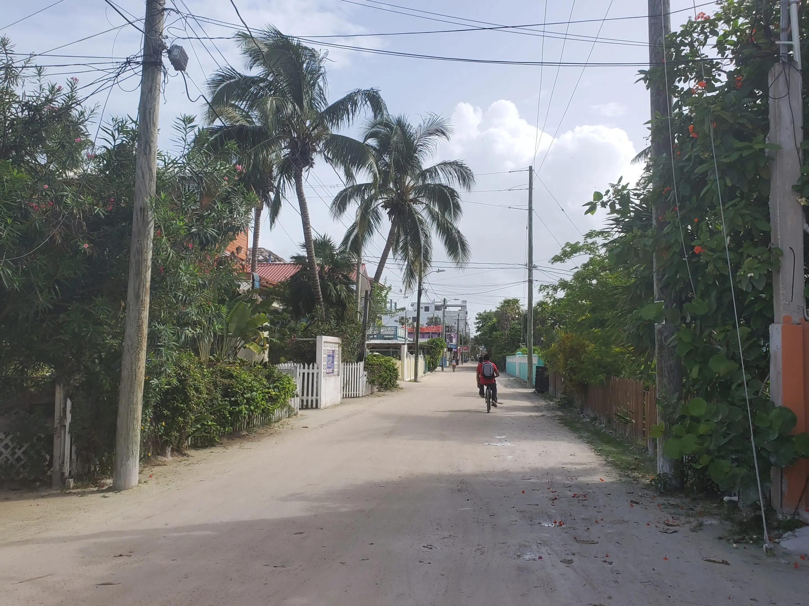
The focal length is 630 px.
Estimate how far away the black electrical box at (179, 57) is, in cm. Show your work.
Opposite edges: (171, 44), (185, 71)
True span ≈ 39.9 cm
Span in pixels = √((185 − 171)² + (71 − 44)²) = 30 px
Distance = focal length × true span / span in pixels = 630 × 39.9 / 30 = 837.9 cm
